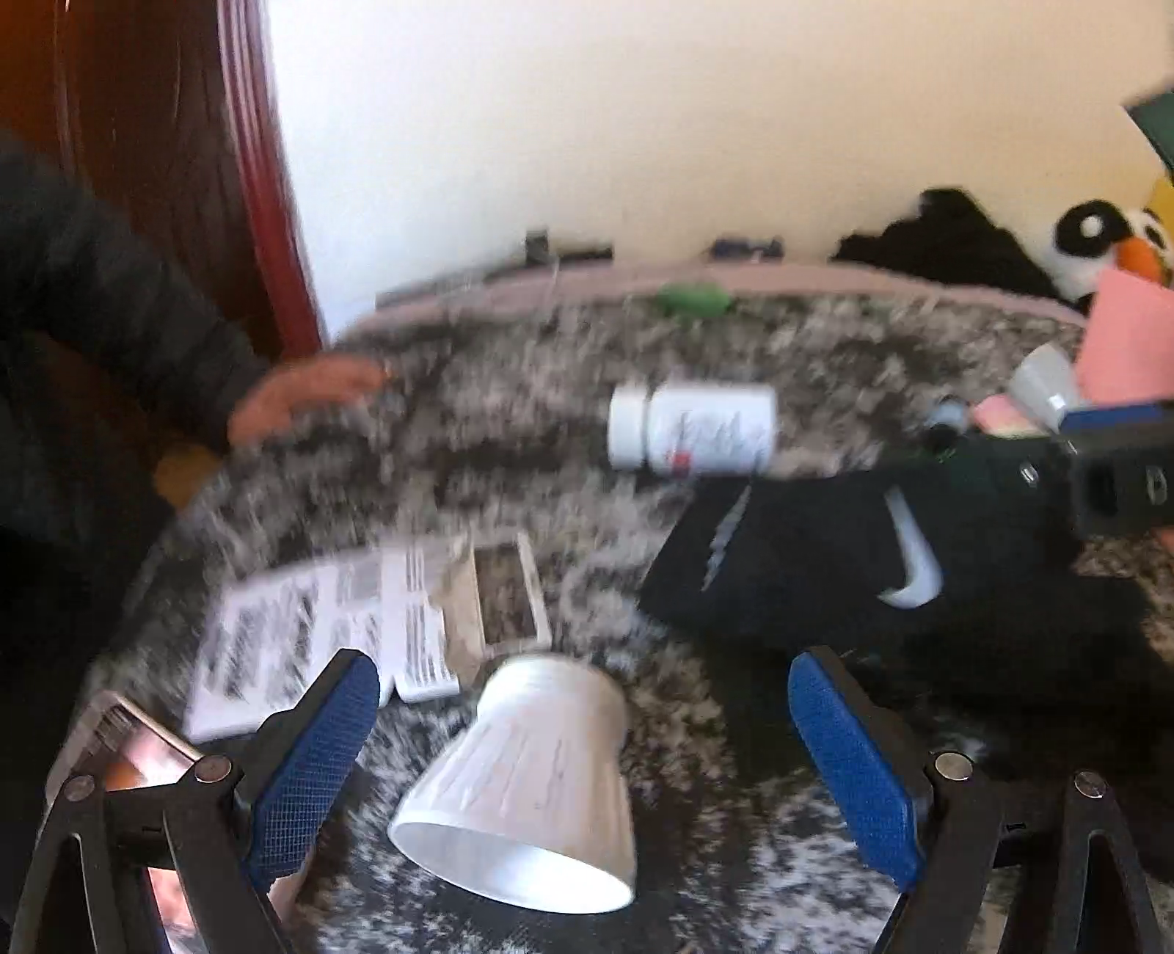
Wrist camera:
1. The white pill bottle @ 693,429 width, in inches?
Edge to edge, the white pill bottle @ 693,429 spans 1.8 inches.
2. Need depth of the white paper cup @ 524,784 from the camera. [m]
In this image, the depth of the white paper cup @ 524,784 is roughly 0.097 metres.
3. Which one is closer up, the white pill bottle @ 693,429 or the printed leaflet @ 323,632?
Between the white pill bottle @ 693,429 and the printed leaflet @ 323,632, the one closer to the camera is the printed leaflet.
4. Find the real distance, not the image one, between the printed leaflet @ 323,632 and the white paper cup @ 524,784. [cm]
Straight-line distance, the printed leaflet @ 323,632 to the white paper cup @ 524,784: 12.1 centimetres.
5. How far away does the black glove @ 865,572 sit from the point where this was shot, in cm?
The distance between the lens and the black glove @ 865,572 is 16.3 centimetres.
